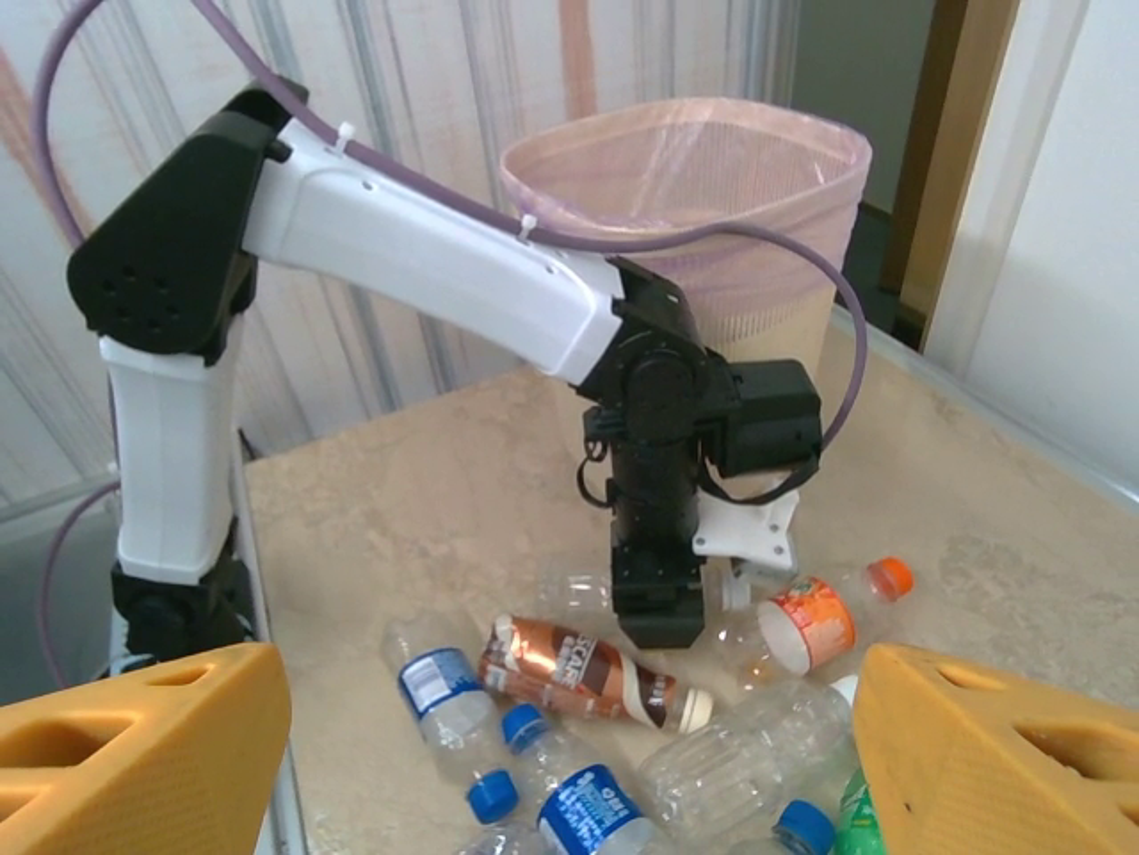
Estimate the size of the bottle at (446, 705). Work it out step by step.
Physical size ≈ 15.7 cm
Opposite edges: (421, 613), (476, 816)
Apparent size = √((476 − 421)² + (816 − 613)²) = 210 px
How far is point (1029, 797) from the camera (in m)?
0.060
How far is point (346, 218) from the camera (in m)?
0.320
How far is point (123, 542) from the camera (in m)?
0.447
